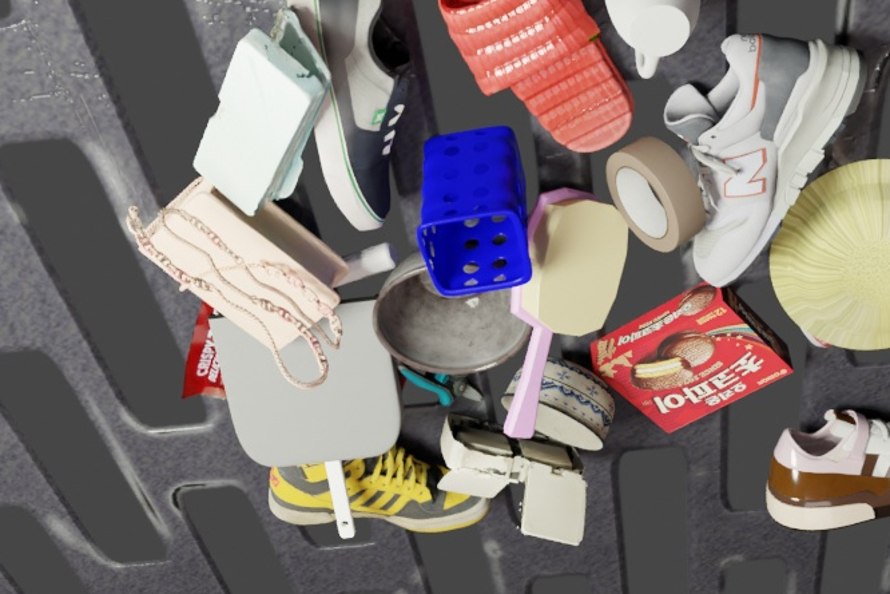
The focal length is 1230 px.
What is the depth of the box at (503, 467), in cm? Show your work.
Edge pixels: (443, 460), (586, 502)
Physical span ≈ 15.1 cm
Span in the image = √((586 - 443)² + (502 - 460)²) = 149 px
Distance from the camera = focal length × physical span / span in the image = 1230 × 15.1 / 149 = 124.7 cm
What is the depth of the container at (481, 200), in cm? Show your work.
Edge pixels: (475, 128), (475, 294)
Physical span ≈ 13.8 cm
Span in the image = 294 - 128 = 166 px
Distance from the camera = focal length × physical span / span in the image = 1230 × 13.8 / 166 = 102.3 cm
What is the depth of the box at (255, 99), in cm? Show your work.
Edge pixels: (298, 20), (231, 203)
Physical span ≈ 14.8 cm
Span in the image = √((298 - 231)² + (203 - 20)²) = 195 px
Distance from the camera = focal length × physical span / span in the image = 1230 × 14.8 / 195 = 93.4 cm
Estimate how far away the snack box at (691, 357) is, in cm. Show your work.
Edge pixels: (616, 392), (761, 320)
Physical span ≈ 16.2 cm
Span in the image = √((761 - 616)² + (392 - 320)²) = 162 px
Distance from the camera = focal length × physical span / span in the image = 1230 × 16.2 / 162 = 123.0 cm
